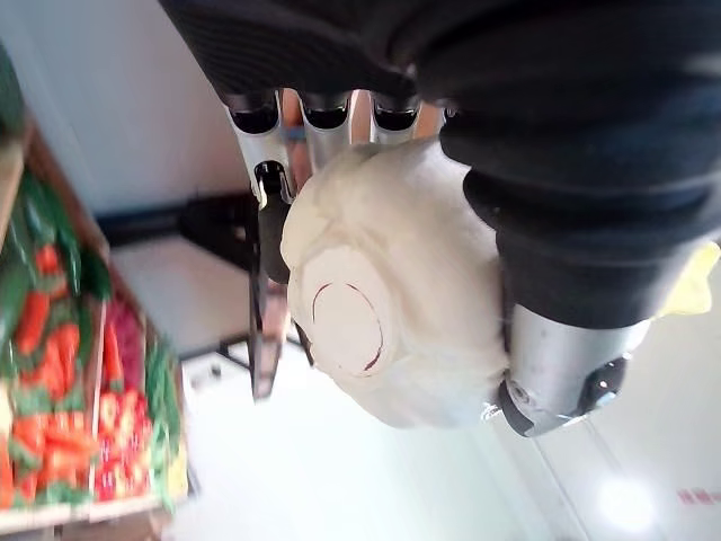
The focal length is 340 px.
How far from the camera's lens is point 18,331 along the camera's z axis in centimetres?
35.9

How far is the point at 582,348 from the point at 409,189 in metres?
0.056

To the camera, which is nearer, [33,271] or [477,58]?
[477,58]

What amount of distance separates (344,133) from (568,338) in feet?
0.329

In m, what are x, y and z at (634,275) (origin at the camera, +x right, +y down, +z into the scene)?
(0.048, -0.001, 0.062)

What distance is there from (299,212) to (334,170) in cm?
1.8

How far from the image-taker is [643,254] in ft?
0.188

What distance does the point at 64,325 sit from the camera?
0.465 m

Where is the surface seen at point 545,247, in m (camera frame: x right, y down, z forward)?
(0.033, -0.006, 0.064)

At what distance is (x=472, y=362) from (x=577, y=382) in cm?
2.5

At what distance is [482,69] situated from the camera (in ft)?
0.170

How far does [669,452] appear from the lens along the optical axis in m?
1.589

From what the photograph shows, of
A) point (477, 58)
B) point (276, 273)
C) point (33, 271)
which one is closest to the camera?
point (477, 58)

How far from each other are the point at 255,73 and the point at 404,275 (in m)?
0.061

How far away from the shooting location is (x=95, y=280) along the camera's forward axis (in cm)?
56.4

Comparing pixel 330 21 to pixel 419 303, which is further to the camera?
pixel 419 303

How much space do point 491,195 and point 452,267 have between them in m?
0.024

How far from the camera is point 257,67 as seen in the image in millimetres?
77

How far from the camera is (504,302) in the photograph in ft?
0.284

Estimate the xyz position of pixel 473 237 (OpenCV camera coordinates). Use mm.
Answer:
(27, -11, 88)

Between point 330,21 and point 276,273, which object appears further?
point 276,273

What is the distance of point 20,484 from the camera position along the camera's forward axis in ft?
1.203

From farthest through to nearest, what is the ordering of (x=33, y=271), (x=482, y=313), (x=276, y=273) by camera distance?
1. (x=33, y=271)
2. (x=276, y=273)
3. (x=482, y=313)
